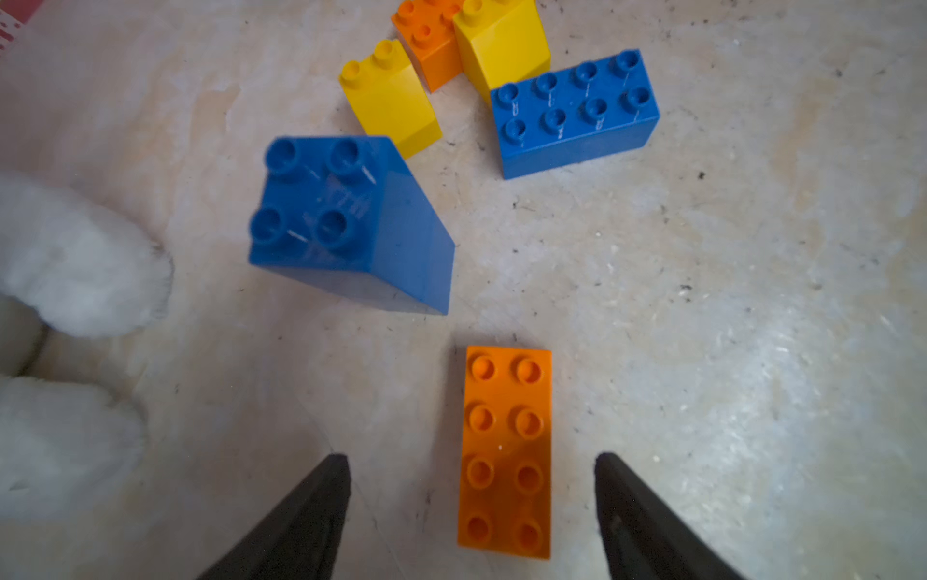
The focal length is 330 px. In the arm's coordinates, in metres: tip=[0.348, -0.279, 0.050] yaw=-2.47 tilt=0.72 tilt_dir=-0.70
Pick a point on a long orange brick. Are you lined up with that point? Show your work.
Long orange brick: at (505, 452)
Going straight down, the gripper lands at: (479, 452)
Gap right in the image ≈ 0.009 m
Gap up in the image ≈ 0.000 m
Image right, in the arm's axes = (cos(yaw), sin(yaw)) = (cos(-2.47), sin(-2.47)) = (-0.783, -0.622)
Image up, in the arm's axes = (-sin(yaw), cos(yaw)) = (0.622, -0.783)
Move = gap right × image right + gap up × image up = 0.009 × (-0.783, -0.622) + 0.000 × (0.622, -0.783) = (-0.007, -0.006) m
Target = tip + move = (0.348, -0.279) + (-0.007, -0.006) = (0.341, -0.285) m
Distance to move = √((-0.007)² + (-0.006)²) = 0.009 m
Lined up (within 0.02 m)? 0.009 < 0.02, so yes
